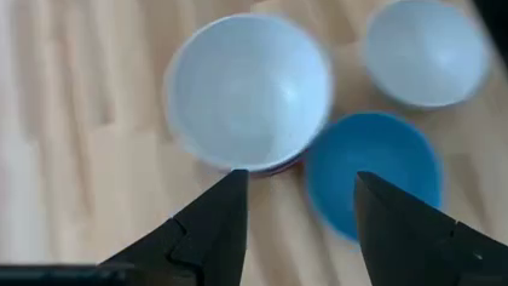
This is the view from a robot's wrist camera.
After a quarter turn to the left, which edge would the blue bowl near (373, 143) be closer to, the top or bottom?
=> Top.
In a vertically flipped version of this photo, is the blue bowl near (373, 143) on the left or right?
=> Right.
